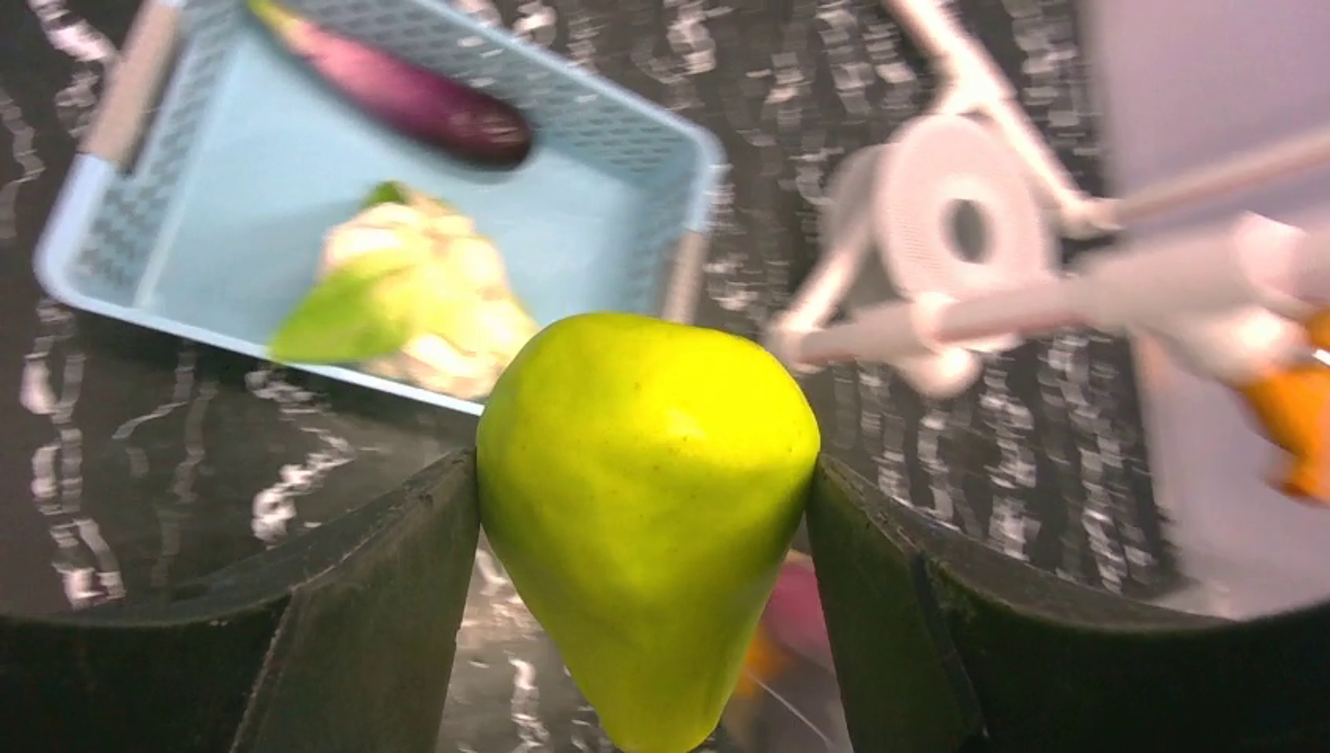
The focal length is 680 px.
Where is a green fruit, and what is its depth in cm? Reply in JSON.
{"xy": [648, 440], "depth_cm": 11.3}
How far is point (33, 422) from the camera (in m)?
0.34
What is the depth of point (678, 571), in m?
0.12
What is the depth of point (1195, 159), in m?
0.73
